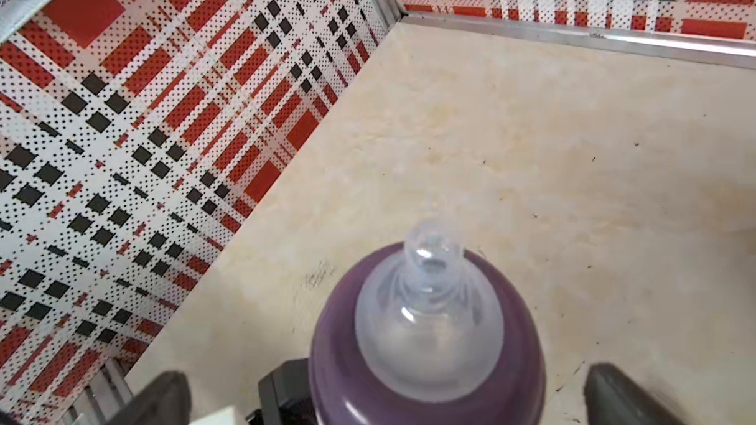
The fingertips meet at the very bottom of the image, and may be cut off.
**Which way is the purple teat collar seen at <428, 419> from the fingertips, left or right, and how far? Answer in a sentence.**
The TCP must translate sideways to align with the purple teat collar seen at <428, 419>, by 1.0 centimetres right.

